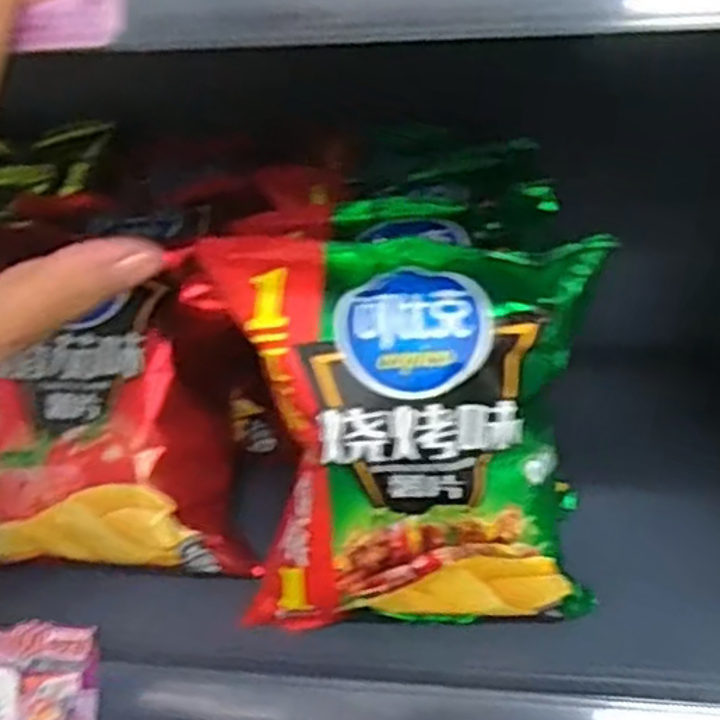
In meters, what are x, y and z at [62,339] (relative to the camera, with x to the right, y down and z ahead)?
(-0.146, -0.008, 0.443)

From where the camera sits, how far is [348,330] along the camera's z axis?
333 mm

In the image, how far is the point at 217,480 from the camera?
1.478ft

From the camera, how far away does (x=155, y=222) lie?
541 mm

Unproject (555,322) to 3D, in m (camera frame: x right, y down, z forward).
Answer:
(0.078, -0.013, 0.340)

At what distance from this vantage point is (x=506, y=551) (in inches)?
14.00

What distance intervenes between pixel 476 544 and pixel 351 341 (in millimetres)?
101

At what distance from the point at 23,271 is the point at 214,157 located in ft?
1.143

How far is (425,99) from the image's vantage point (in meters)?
0.575

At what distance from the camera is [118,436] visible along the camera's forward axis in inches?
16.82

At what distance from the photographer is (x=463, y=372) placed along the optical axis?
0.328 metres

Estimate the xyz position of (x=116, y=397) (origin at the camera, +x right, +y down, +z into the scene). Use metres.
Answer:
(-0.117, 0.021, 0.430)

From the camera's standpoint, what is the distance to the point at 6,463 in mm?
447

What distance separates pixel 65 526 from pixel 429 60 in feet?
1.176

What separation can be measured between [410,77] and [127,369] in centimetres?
27.5

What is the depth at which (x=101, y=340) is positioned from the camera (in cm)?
43.8

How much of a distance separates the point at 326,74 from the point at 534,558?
34.7 centimetres
